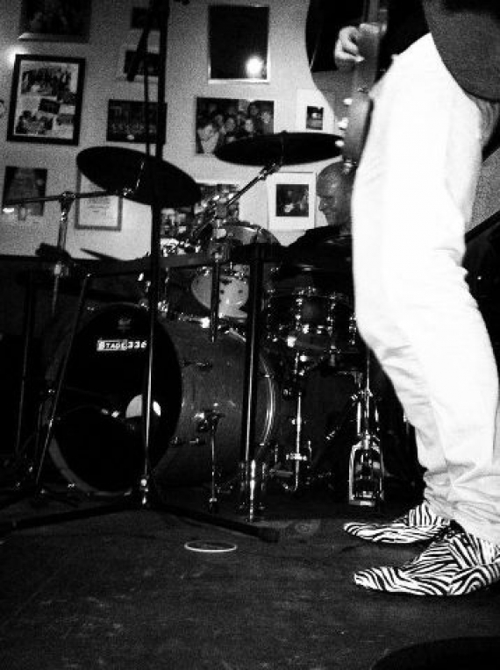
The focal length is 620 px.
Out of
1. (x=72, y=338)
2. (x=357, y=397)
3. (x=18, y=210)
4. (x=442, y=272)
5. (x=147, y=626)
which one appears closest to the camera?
(x=147, y=626)

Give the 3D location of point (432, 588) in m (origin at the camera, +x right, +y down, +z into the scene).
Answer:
(0.31, 0.43, 1.05)

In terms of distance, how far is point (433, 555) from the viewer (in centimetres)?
111

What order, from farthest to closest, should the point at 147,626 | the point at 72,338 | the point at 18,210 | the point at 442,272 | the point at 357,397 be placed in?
1. the point at 18,210
2. the point at 357,397
3. the point at 72,338
4. the point at 442,272
5. the point at 147,626

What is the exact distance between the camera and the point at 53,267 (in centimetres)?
238

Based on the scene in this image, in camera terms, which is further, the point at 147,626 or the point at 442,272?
the point at 442,272

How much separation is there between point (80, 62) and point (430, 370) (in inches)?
157

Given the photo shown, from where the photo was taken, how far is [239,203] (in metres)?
4.11

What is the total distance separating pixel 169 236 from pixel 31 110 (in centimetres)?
166

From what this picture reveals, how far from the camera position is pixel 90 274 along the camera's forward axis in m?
2.02

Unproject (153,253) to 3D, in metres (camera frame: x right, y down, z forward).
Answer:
(-0.28, -0.23, 1.77)

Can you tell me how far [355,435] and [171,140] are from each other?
8.18ft

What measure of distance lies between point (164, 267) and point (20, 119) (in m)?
2.85

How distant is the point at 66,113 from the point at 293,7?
1.73 m

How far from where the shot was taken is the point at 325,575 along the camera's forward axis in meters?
1.20

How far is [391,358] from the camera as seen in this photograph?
1.09 meters

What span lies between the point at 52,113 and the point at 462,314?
3849 millimetres

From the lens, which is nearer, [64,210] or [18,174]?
[64,210]

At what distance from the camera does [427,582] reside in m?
1.05

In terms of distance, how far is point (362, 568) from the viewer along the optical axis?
1278 millimetres

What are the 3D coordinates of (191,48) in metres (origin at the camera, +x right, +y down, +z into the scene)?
(-0.40, -1.97, 4.28)

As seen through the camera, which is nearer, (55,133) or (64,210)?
(64,210)

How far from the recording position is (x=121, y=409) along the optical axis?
270cm
